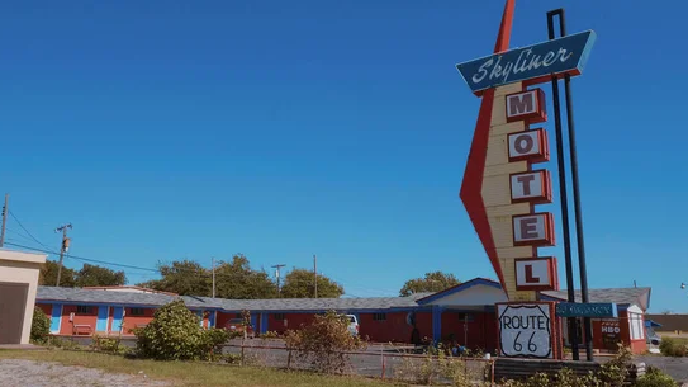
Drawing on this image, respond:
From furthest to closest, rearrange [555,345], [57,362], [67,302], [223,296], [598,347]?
[223,296] > [67,302] > [598,347] > [57,362] > [555,345]

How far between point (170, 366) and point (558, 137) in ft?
49.2

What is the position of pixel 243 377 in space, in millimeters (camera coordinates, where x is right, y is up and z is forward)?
(-3056, -5620, 17170)

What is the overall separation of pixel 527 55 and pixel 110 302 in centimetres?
4078

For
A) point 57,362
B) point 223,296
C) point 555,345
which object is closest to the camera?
point 555,345

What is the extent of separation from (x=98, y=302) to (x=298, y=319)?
16786mm

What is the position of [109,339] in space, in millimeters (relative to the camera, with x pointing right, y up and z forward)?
(-10781, -6708, 25930)

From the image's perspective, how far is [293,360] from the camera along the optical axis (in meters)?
20.0

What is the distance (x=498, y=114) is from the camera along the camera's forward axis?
720 inches

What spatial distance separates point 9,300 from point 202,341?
11.0 metres

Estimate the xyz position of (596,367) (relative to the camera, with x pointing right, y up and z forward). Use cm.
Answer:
(674, -464, 1485)

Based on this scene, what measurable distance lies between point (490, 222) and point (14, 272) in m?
22.2

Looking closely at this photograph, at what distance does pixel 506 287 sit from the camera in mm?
17308

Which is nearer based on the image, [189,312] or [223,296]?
[189,312]

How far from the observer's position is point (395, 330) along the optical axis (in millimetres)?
43686

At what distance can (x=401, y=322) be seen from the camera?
1707 inches

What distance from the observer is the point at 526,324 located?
16585mm

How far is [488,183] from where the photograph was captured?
18.1 meters

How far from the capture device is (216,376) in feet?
56.6

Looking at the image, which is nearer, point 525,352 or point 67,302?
point 525,352

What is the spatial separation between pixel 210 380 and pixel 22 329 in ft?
49.9

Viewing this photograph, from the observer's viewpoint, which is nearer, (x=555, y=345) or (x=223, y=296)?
(x=555, y=345)

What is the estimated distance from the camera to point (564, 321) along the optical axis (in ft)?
115
